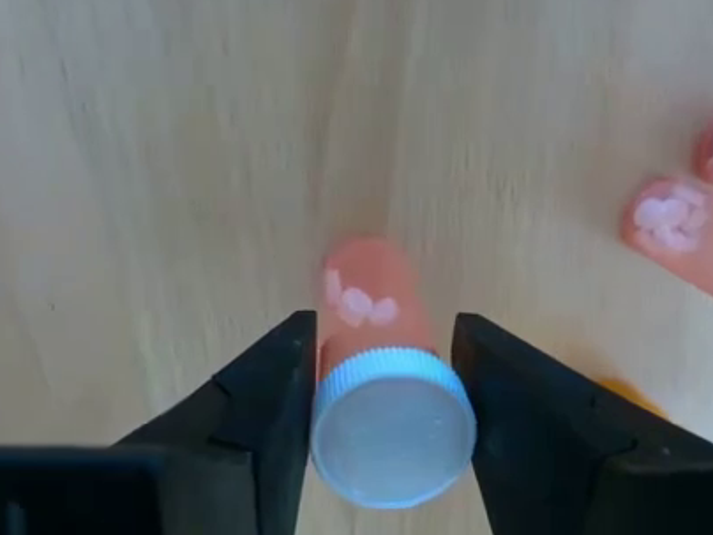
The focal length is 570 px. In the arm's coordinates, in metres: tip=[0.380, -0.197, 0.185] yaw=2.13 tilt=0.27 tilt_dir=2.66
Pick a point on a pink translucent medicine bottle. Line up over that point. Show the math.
Pink translucent medicine bottle: at (394, 417)
Going straight down, the gripper lands at: (388, 337)
Gap right in the image ≈ -0.007 m
Gap up in the image ≈ -0.002 m
Image right, in the arm's axes = (cos(yaw), sin(yaw)) = (cos(2.13), sin(2.13)) = (-0.531, 0.848)
Image up, in the arm's axes = (-sin(yaw), cos(yaw)) = (-0.848, -0.531)
Move = gap right * image right + gap up * image up = -0.007 * (-0.531, 0.848) + (-0.002) * (-0.848, -0.531) = (0.005, -0.005) m
New position = tip + move = (0.380, -0.197) + (0.005, -0.005) = (0.385, -0.202) m
Distance to move = sqrt(0.005^2 + (-0.005)^2) = 0.007 m
Lined up before the move (within 0.02 m)? 0.007 < 0.02, so yes
